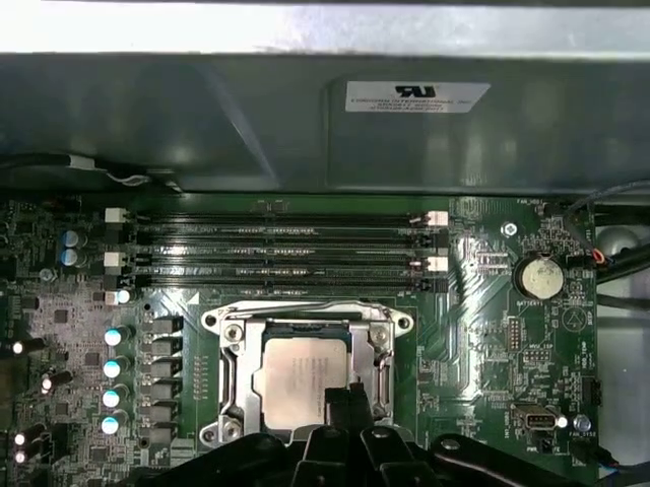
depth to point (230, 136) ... 12.0 cm
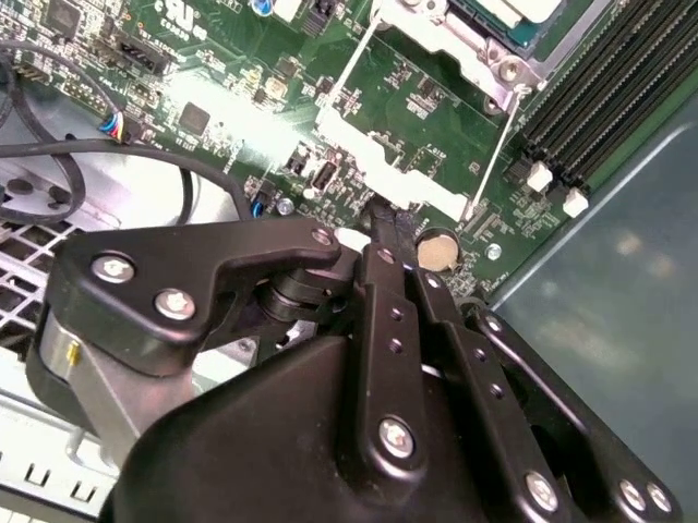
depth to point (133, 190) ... 21.4 cm
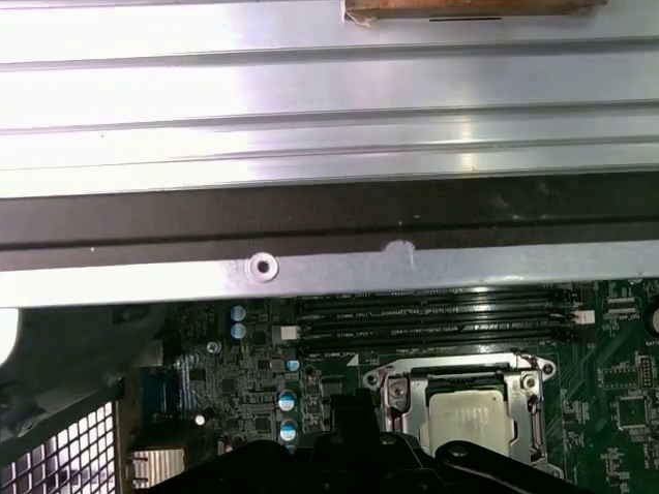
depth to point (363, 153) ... 25.2 cm
